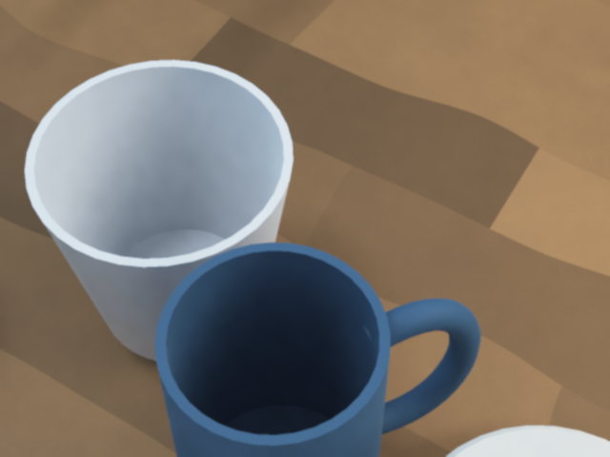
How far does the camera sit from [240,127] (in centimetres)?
42.2

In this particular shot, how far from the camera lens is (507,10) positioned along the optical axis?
1.797 feet

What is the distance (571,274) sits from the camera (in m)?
0.461

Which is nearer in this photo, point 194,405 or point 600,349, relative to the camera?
point 194,405

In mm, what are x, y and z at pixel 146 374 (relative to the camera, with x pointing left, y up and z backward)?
(58, -54, -436)

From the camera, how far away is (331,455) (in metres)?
0.324

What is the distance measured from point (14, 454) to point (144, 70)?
14.3cm

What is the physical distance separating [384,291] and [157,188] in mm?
96

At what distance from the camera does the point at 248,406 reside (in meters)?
0.419

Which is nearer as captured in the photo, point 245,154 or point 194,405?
point 194,405

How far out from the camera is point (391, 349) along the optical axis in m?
0.441

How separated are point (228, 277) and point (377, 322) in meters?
0.049

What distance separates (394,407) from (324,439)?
86mm

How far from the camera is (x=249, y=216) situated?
1.460ft

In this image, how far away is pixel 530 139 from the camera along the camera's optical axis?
50.2 cm

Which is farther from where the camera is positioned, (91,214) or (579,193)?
(579,193)

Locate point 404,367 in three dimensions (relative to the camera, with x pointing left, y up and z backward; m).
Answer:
(-0.037, -0.052, -0.437)
